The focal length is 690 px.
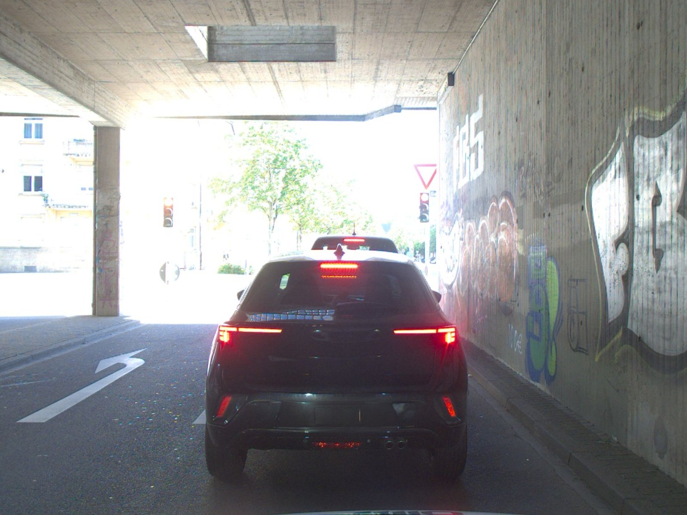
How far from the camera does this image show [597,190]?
5.96 meters

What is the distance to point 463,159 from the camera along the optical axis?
41.3ft

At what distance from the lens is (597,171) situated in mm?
6028

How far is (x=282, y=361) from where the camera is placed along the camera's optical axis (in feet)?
14.1

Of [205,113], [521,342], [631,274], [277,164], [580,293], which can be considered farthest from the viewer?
[277,164]

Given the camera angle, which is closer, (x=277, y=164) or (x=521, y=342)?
(x=521, y=342)

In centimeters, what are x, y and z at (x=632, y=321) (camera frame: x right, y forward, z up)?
(222, 526, -47)

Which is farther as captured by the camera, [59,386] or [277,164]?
[277,164]

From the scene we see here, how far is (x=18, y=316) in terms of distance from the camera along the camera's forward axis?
1694 centimetres

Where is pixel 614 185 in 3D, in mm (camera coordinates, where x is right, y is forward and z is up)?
(2221, 5604, 565)

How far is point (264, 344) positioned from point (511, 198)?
18.3 ft

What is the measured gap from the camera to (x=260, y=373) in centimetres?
433

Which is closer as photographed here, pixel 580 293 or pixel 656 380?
pixel 656 380

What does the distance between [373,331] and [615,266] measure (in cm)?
241

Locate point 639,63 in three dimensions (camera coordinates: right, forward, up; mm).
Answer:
(2229, 5120, 1393)

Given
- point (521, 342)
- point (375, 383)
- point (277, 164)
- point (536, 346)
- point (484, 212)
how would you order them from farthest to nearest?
point (277, 164) > point (484, 212) > point (521, 342) > point (536, 346) > point (375, 383)

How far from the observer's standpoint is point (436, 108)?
1663 centimetres

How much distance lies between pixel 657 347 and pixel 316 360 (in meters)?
2.46

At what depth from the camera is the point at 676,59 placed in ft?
14.9

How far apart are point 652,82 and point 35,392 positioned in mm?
6679

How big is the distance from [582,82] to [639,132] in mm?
1363

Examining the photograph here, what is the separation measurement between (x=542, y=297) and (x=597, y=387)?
1740mm

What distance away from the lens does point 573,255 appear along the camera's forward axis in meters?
6.64
